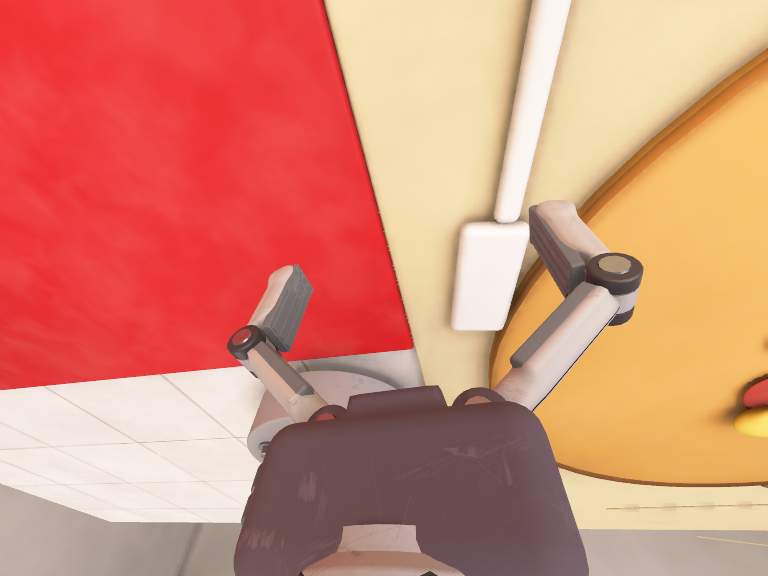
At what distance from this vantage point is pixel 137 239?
0.206m

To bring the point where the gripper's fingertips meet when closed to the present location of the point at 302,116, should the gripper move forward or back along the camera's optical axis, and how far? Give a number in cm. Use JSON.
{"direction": "forward", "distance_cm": 2.4}

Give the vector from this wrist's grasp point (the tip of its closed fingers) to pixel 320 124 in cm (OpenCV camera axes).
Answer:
(-4.1, -6.5, 2.6)

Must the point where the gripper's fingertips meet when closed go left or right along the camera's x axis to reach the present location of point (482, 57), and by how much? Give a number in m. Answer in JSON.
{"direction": "right", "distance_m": 0.033}

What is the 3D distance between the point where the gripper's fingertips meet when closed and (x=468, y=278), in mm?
85

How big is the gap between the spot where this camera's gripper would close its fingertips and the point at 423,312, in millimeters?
118

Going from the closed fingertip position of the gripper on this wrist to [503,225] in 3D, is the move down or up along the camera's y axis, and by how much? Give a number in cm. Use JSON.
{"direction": "up", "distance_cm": 2.1}

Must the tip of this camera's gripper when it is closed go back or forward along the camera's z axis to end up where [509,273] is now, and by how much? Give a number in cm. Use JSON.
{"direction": "forward", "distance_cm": 6.8}

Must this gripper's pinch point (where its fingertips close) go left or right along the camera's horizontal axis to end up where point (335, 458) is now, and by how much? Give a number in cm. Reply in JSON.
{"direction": "left", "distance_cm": 1.8}

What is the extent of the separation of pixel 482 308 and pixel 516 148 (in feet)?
0.345

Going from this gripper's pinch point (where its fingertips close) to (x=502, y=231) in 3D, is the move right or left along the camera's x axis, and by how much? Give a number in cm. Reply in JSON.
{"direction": "right", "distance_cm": 5.7}

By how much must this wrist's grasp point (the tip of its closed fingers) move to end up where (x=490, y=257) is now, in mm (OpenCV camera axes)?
(54, -3, 61)

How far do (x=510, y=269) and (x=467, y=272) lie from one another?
0.085 feet

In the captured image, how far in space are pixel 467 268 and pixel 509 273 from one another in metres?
0.027

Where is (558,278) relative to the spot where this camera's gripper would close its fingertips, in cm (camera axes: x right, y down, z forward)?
(4.4, 1.2, -3.1)

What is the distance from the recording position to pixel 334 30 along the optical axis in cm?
13.2

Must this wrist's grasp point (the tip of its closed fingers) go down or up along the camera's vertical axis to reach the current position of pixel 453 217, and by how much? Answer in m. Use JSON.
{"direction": "up", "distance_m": 0.027}

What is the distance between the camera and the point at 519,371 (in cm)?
7.0

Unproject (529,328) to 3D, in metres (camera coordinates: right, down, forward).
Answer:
(0.105, 0.029, 0.226)

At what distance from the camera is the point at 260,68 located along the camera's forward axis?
0.460 ft
